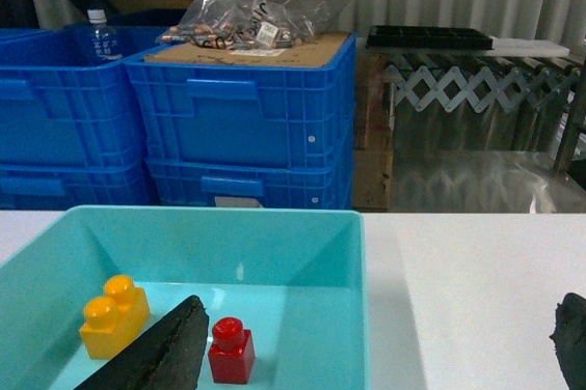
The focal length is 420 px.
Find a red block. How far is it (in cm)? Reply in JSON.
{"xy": [231, 352], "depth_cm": 35.3}
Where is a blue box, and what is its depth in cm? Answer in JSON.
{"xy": [313, 289], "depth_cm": 48.0}
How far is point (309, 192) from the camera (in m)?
0.680
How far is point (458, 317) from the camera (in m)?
0.453
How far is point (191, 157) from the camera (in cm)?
68.2
